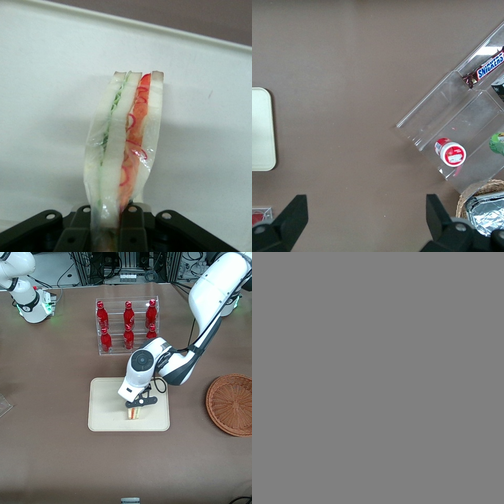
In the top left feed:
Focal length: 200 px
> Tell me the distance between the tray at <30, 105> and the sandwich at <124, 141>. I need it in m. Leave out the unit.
0.136
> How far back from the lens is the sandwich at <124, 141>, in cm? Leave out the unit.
14.1
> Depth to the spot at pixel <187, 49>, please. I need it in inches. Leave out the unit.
8.6
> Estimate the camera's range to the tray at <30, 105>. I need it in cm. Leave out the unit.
22.3
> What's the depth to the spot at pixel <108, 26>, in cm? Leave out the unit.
21.2
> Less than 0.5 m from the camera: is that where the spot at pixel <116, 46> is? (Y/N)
Y.
